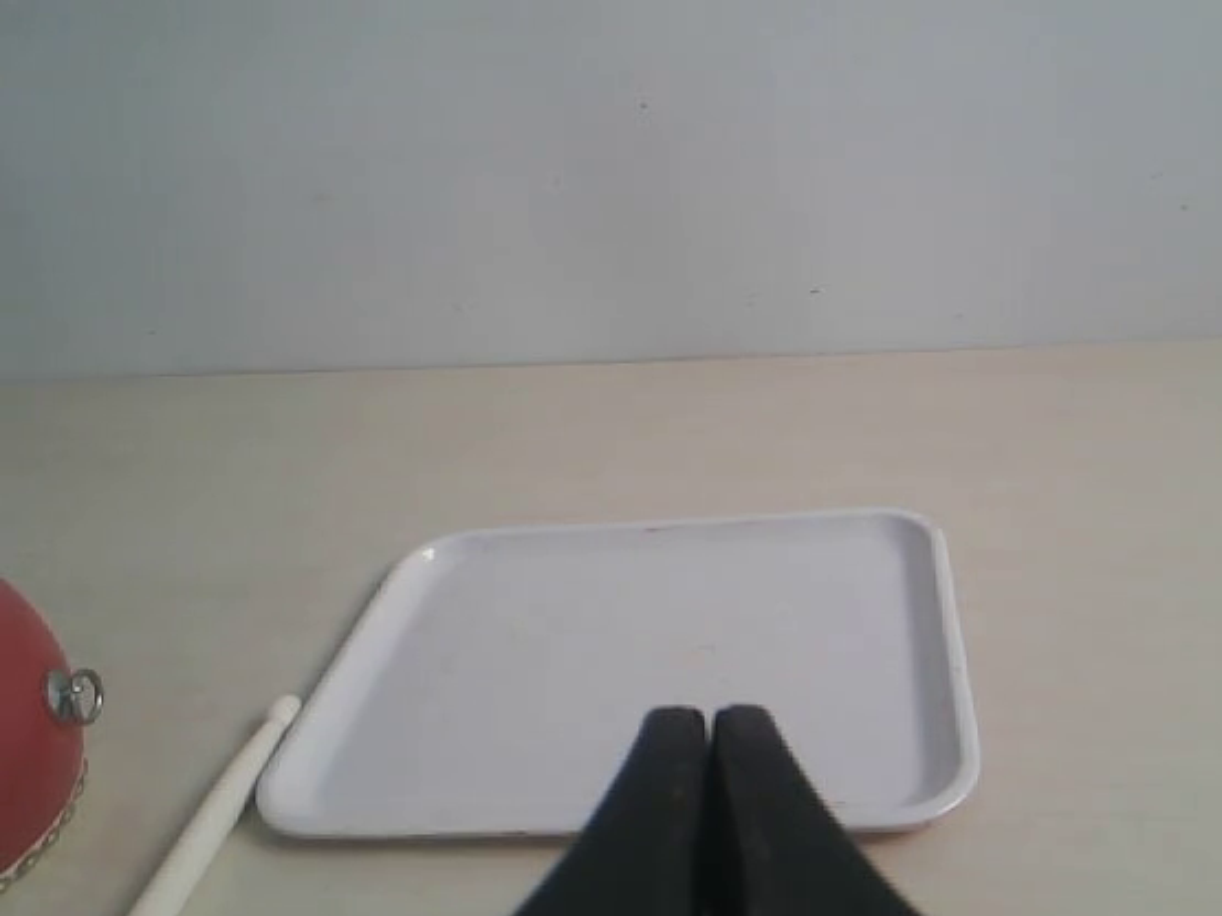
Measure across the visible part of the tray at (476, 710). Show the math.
True span ~ 26.1 cm
Opposite edges: (322, 679), (963, 668)
Apparent span = sqrt((963 - 322)**2 + (679 - 668)**2) = 641 px
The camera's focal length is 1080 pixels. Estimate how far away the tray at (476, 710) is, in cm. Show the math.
Depth = focal length * true span / apparent span = 1080 * 26.1 / 641 = 44.0 cm
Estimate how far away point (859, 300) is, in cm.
68.3
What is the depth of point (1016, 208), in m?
0.63
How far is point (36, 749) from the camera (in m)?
0.39
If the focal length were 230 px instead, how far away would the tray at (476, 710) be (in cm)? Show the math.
Depth = focal length * true span / apparent span = 230 * 26.1 / 641 = 9.4 cm
